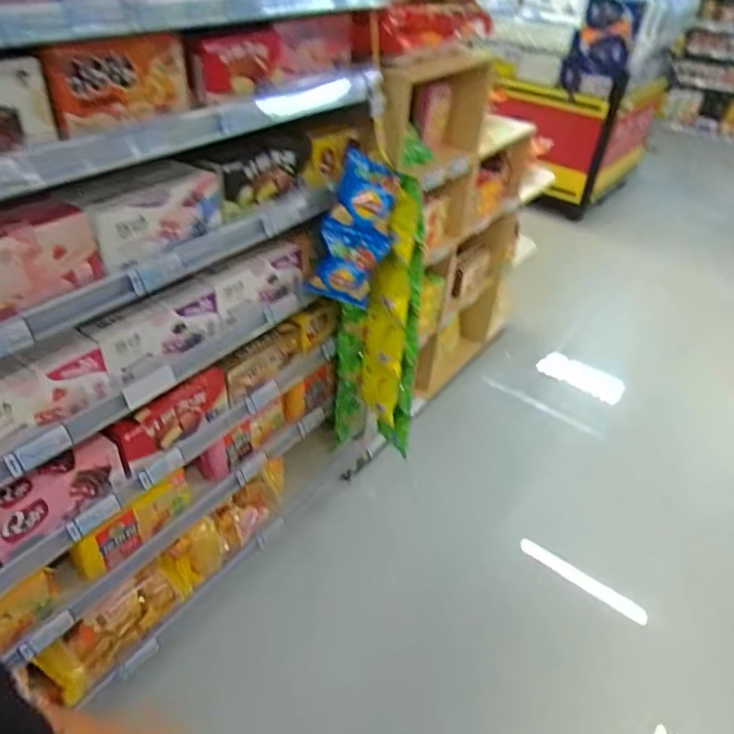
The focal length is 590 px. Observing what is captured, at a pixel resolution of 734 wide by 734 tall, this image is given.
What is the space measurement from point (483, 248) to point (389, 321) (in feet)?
3.06

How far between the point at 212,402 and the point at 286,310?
25.3 cm

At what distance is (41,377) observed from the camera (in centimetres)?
87.8

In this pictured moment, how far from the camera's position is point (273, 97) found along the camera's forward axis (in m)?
1.06

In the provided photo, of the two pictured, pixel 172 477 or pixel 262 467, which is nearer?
pixel 172 477

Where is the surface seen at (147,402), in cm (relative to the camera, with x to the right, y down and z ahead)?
(-39.8, 6.5, 106.3)

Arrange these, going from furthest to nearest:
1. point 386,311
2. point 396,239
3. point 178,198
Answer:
point 386,311 > point 396,239 > point 178,198

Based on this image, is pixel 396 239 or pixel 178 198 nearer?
pixel 178 198

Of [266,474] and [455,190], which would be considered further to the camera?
[455,190]

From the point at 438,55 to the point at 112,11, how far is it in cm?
87.0

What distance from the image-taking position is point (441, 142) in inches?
66.98

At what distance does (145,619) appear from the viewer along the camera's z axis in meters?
1.28

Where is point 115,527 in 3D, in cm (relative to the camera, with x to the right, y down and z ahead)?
(-49.3, 31.4, 114.7)

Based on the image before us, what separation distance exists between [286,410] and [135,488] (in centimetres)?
47.3

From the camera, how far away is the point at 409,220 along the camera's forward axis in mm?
1227

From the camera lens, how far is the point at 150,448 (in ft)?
3.71

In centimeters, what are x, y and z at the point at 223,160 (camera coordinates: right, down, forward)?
(-25.8, -37.0, 105.3)

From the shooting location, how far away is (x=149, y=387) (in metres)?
1.03

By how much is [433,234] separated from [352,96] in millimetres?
587

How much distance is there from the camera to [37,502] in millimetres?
970

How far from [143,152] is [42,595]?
2.706ft

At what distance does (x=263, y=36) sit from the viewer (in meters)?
0.95

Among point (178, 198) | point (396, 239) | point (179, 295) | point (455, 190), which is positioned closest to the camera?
point (178, 198)
